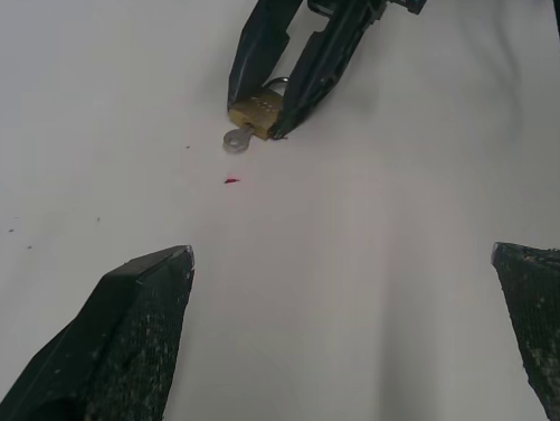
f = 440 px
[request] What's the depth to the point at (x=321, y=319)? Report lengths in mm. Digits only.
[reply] 164
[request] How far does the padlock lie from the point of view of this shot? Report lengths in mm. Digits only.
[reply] 218
